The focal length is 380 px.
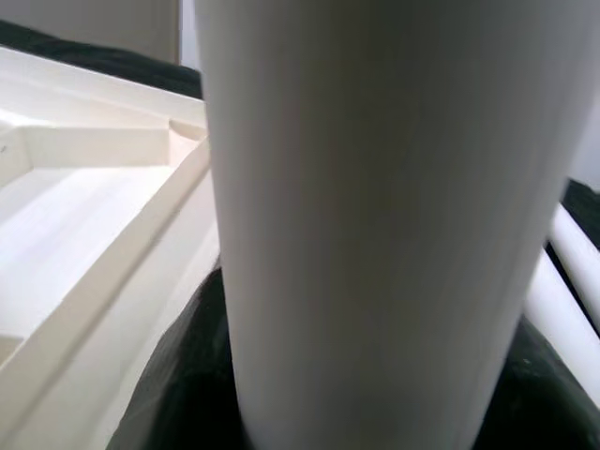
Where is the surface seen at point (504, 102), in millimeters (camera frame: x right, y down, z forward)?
(24, -14, 45)

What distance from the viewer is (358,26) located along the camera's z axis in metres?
0.042

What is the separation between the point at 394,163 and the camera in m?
0.047

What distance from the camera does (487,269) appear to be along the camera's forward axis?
0.176 ft

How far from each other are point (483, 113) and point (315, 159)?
0.068 feet

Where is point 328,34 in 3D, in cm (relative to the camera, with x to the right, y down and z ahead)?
(0.3, -2.1, 4.3)

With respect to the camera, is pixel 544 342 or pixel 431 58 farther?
pixel 544 342

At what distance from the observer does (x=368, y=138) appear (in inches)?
1.82

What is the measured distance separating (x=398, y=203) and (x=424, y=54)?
0.018 m

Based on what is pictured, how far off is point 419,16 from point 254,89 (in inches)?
0.82

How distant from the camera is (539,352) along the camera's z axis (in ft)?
0.210

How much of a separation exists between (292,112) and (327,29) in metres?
0.010

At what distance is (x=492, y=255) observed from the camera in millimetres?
53

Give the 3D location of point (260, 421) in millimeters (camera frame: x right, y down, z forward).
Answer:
(-6, 31, 58)

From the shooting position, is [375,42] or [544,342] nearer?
[375,42]

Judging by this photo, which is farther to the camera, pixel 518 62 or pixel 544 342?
pixel 544 342

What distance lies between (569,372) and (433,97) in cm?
5.3

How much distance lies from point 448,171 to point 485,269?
0.65 inches

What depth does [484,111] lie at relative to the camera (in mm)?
45

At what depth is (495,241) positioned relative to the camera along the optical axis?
5.2cm

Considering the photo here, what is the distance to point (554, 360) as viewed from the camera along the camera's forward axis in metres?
0.064
